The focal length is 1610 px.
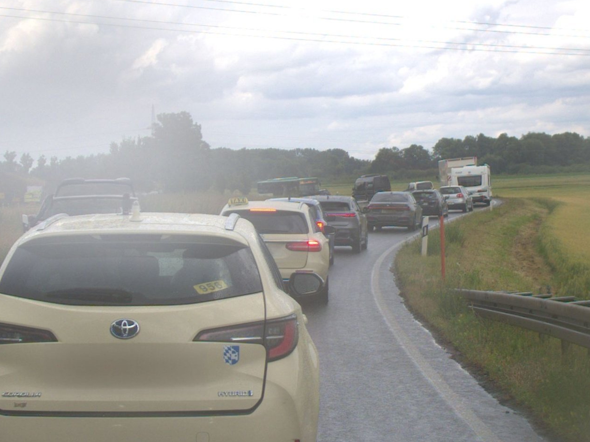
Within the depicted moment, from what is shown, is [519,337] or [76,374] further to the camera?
[519,337]

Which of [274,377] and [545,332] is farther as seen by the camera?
[545,332]

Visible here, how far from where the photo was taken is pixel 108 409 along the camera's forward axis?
679 centimetres

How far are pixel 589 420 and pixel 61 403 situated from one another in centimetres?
440

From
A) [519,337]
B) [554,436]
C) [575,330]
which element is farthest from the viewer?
[519,337]

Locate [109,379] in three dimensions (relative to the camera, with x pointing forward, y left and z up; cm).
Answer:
(683, 79, -67)

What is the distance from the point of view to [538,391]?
1209cm

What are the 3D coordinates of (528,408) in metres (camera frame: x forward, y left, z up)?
(11.77, -1.70, -1.36)

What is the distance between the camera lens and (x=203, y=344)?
6848mm

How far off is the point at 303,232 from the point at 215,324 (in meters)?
15.1

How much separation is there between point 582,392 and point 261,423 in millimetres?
5106

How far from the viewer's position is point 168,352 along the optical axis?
22.3ft

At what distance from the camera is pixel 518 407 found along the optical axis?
39.1 ft

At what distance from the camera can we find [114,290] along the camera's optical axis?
851 cm

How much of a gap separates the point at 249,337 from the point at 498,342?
933 cm

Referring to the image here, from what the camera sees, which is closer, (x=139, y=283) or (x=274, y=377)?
(x=274, y=377)

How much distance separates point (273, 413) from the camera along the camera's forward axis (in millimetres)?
6832

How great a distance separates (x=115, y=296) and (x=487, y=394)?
4.97 meters

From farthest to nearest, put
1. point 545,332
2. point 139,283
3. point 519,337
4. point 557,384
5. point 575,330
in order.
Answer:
point 519,337 > point 545,332 > point 575,330 > point 557,384 > point 139,283

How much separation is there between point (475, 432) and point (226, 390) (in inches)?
155

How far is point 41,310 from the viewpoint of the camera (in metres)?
6.94

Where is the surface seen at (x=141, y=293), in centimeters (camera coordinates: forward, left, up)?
(745, 71, -34)

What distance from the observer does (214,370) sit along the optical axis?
6.83 m
